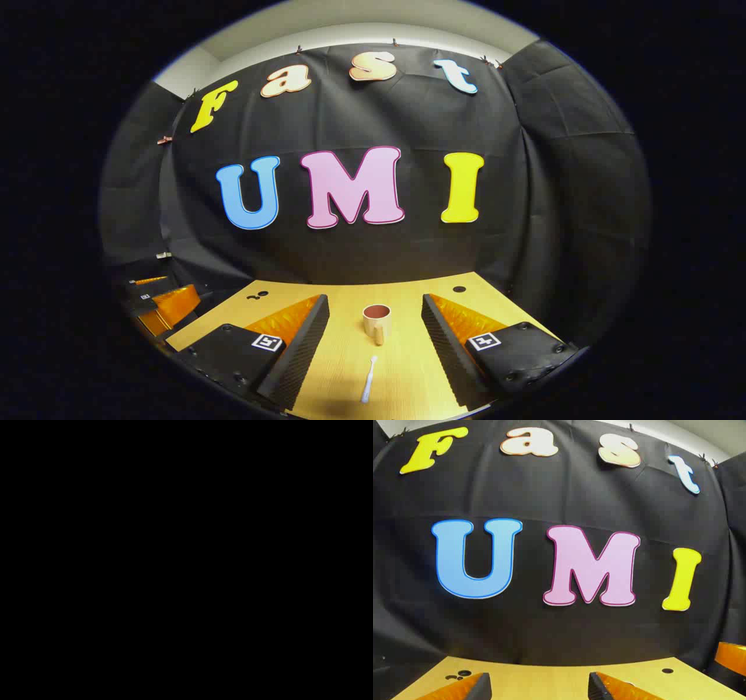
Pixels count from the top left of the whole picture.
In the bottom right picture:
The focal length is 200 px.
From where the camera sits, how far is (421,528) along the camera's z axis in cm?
63.3

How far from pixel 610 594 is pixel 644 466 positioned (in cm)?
66.3

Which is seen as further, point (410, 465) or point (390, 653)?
point (410, 465)

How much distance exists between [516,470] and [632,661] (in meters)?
1.016

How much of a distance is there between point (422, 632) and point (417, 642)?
64mm

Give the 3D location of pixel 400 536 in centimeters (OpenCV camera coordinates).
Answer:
(-64.6, -14.4, 61.8)

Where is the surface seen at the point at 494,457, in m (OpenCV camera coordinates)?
(-0.253, -0.497, 0.686)

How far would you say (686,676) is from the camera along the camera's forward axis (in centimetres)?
51.5

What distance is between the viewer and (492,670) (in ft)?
1.967

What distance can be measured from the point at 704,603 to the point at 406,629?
1.366m

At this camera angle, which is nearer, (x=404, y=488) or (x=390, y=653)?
(x=390, y=653)

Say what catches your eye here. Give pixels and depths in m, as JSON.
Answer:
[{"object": "wooden desktop", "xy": [566, 691], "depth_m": 0.497}]

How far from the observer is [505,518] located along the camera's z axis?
2.225 feet

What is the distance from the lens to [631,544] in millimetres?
725

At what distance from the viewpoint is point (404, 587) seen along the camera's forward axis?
60.3 cm

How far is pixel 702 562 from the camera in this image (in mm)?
758

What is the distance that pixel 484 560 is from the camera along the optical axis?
660mm
